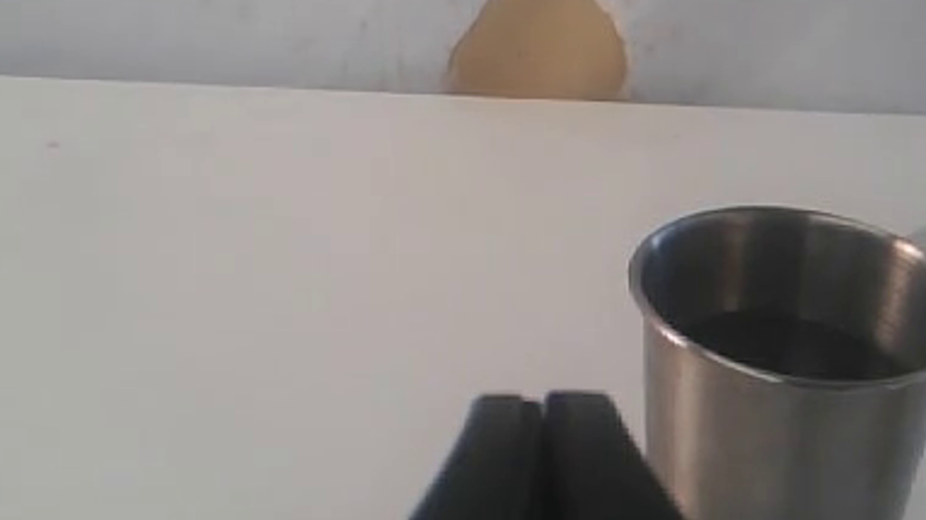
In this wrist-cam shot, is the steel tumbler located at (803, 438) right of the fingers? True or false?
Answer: True
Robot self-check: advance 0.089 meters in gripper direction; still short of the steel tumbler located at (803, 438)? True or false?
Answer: True
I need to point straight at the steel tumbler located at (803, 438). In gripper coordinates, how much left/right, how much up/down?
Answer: 0.065 meters right, 0.093 meters down
